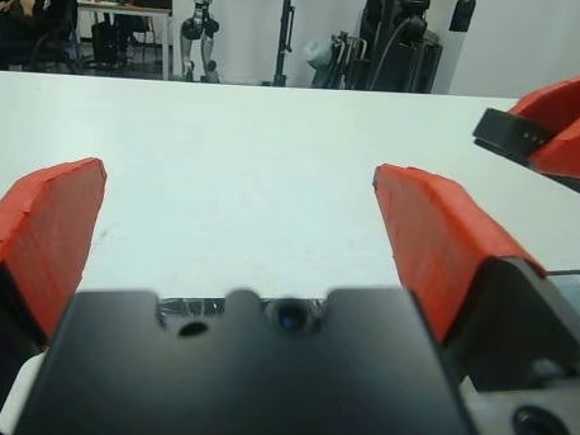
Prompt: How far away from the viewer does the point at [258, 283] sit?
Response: 0.211 meters

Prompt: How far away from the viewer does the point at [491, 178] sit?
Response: 0.408 meters

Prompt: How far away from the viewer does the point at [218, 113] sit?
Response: 0.526 meters

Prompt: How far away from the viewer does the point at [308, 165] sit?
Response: 0.382 meters

